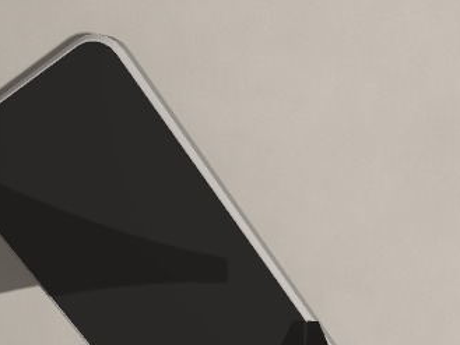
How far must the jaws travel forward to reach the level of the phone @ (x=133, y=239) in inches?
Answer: 1.4
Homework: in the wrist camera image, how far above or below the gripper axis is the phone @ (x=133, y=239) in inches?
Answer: up: 0.5
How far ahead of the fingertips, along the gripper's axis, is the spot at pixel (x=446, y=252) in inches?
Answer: 1.6
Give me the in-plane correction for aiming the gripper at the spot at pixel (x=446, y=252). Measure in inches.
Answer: right: 1.8; up: 0.3
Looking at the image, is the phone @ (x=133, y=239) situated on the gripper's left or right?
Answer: left
